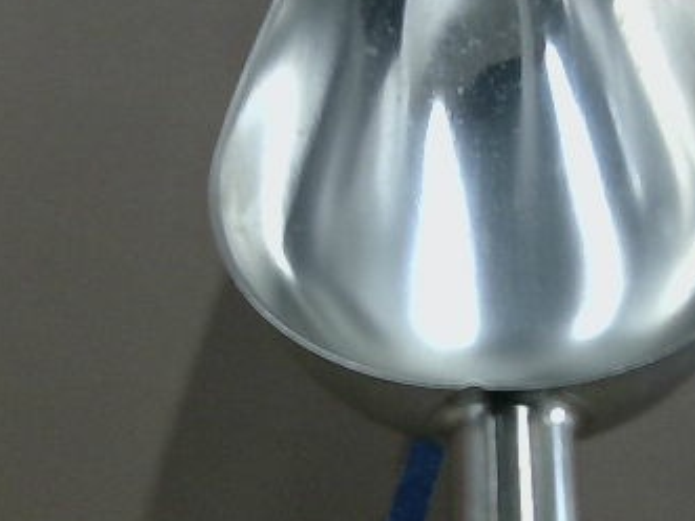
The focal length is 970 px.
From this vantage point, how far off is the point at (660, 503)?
Around 26.2 centimetres.

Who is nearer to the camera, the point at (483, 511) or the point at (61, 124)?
The point at (483, 511).

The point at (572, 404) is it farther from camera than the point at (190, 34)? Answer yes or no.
No.

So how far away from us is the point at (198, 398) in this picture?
Around 28.2 centimetres.

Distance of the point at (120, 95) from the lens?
Around 30.4 centimetres.

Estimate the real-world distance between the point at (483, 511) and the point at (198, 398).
Around 18.2 centimetres.

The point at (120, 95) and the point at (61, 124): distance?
Around 2.0 centimetres.

